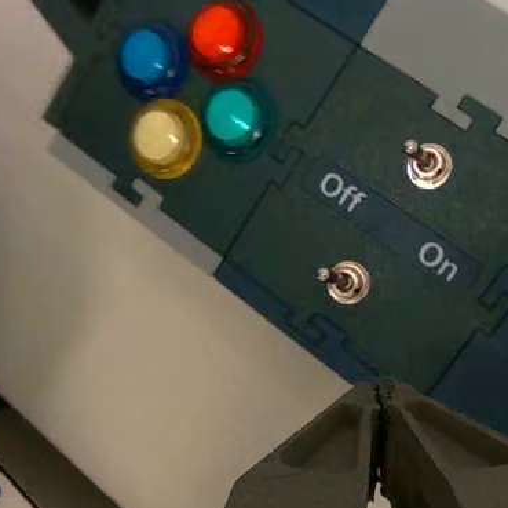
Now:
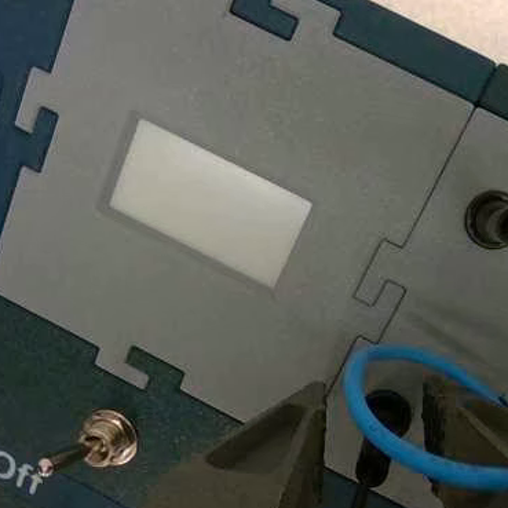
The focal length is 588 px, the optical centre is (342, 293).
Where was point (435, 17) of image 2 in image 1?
out of view
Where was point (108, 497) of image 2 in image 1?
[415, 218]
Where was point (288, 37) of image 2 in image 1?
out of view
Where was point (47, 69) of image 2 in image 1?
out of view
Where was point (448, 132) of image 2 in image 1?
out of view
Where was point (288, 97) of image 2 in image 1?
out of view
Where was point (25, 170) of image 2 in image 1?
out of view
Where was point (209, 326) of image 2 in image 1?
out of view
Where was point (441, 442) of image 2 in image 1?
on the gripper
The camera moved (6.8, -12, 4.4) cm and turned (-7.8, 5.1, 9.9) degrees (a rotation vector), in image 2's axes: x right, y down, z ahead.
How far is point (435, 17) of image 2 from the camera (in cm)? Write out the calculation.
Match in image 1: out of view, so can't triangulate
Estimated depth ~ 13.7 cm
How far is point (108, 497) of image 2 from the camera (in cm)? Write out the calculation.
Match in image 1: (415, 218)
Lens distortion: small
Corrected for the turn = (415, 218) rotated by (7.8, -5.1, -9.9) degrees = (343, 128)
Disparity in y = 128 - 497 = -369 px
Pixels from centre = 128 - 293 = -165 px
Depth = (focal length * move down - pixels from centre * move ahead) / disparity = (588 * (-12) - (-165) * 4.4) / (-369) = (-7056 - (-726)) / (-369) = -6330 / (-369) = 17.2 cm
